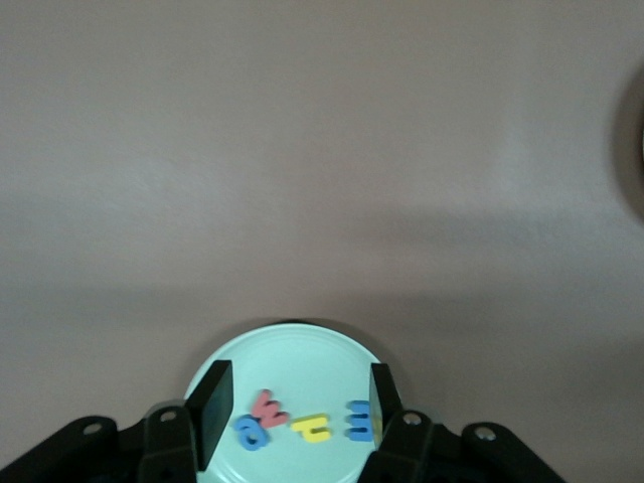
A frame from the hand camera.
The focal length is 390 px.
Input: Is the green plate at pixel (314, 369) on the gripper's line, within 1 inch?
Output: No
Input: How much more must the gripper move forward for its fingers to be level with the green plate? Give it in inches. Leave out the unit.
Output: 7.7
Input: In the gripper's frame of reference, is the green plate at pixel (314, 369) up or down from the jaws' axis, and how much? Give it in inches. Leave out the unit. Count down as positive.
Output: 2.8
